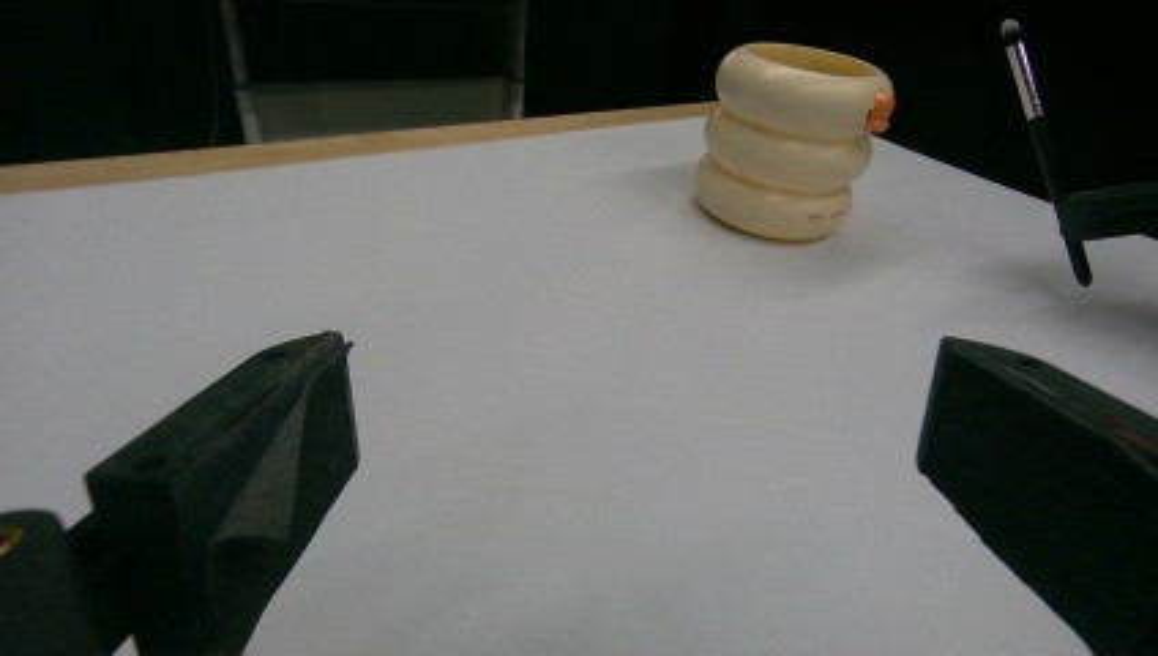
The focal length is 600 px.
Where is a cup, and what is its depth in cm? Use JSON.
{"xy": [801, 113], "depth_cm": 32.2}
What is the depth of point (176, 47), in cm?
136.3
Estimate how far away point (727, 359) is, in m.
0.272
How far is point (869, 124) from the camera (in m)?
0.328
